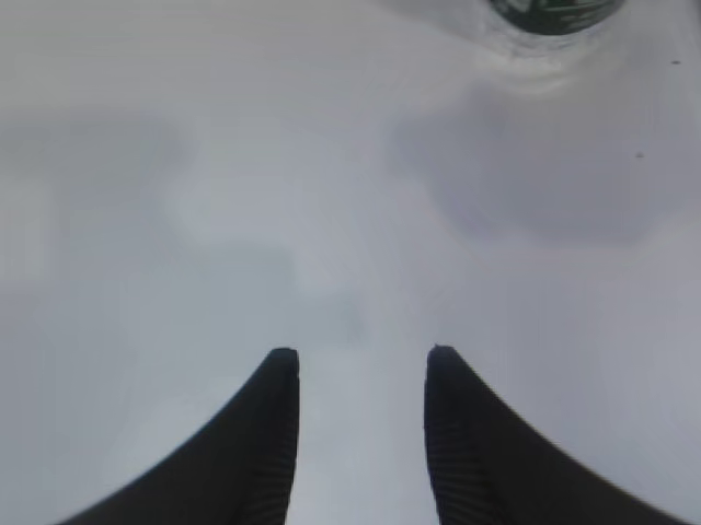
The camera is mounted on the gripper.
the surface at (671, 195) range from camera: 8.9 in
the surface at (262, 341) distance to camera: 9.9 in
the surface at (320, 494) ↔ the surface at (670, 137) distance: 8.5 in
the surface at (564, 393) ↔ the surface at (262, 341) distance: 5.3 in
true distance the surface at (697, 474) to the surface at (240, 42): 10.8 in
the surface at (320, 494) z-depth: 9.7 in
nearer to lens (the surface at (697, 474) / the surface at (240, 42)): The surface at (697, 474)
